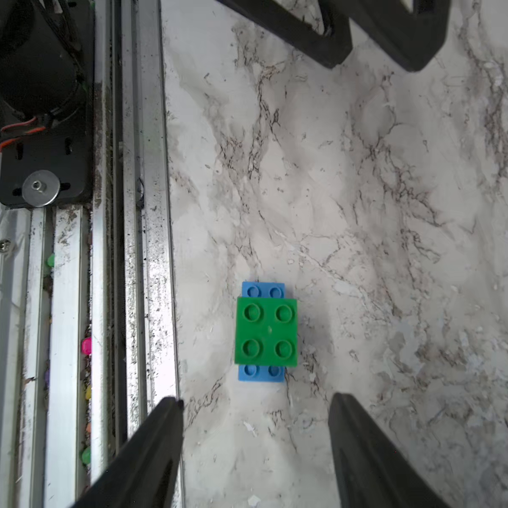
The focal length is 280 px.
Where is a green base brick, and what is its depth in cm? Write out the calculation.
Location: (265, 316)
Endpoints: (236, 331), (296, 333)
Apparent size = sqrt((296 - 236)^2 + (333 - 331)^2) = 60 px
Physical size: about 3.1 cm
Distance = focal length * physical size / apparent size = 280 * 3.1 / 60 = 14.5 cm
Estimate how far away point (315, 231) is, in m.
0.24
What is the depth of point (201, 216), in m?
0.24
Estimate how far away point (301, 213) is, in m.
0.24
